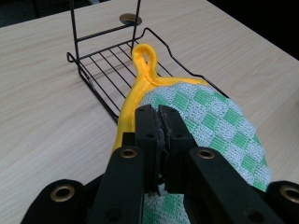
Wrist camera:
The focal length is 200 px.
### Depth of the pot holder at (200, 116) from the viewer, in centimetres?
About 14.1 centimetres

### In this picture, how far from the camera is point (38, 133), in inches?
About 10.0 inches

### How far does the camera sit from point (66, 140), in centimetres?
About 25.6 centimetres

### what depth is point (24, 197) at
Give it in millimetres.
About 211 millimetres

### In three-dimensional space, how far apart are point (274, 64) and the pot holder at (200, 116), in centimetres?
About 38.9 centimetres

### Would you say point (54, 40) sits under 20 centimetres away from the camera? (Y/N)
N

